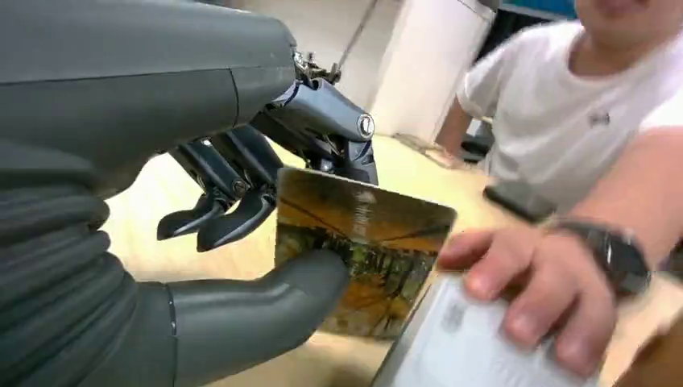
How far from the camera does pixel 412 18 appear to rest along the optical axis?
1.687 feet

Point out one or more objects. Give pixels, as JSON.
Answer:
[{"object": "card", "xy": [362, 242]}]

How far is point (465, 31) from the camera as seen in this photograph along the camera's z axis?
59.3 cm

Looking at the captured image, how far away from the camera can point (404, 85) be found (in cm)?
57.4

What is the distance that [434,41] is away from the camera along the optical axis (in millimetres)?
564
